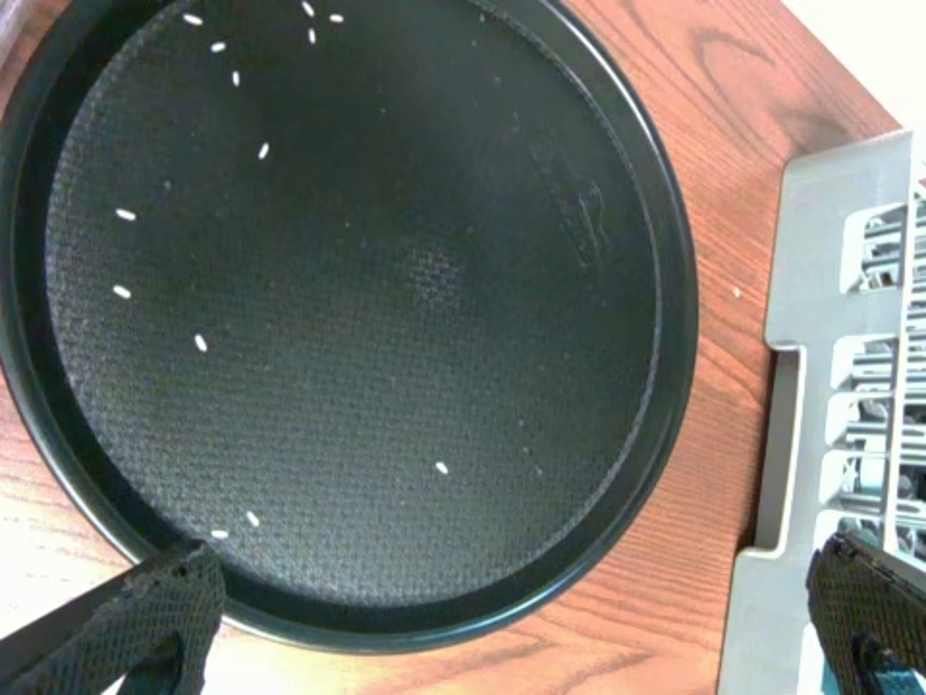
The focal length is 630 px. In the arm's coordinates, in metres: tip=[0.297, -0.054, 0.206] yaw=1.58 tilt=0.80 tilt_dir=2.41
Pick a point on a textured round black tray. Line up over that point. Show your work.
Textured round black tray: at (344, 286)
Where the gripper would land: (235, 466)
Offset right in the image ≈ 0.045 m
Offset up in the image ≈ 0.084 m
Image right, in the arm's axes = (cos(yaw), sin(yaw)) = (cos(1.58), sin(1.58)) = (-0.009, 1.000)
Image up, in the arm's axes = (-sin(yaw), cos(yaw)) = (-1.000, -0.009)
Move = offset right × image right + offset up × image up = 0.045 × (-0.009, 1.000) + 0.084 × (-1.000, -0.009) = (-0.084, 0.044) m
New position = tip + move = (0.297, -0.054) + (-0.084, 0.044) = (0.213, -0.010) m
Length of the move = √((-0.084)² + 0.044²) = 0.095 m
Lined up before moving (within 0.02 m)? 0.095 ≥ 0.02, so no
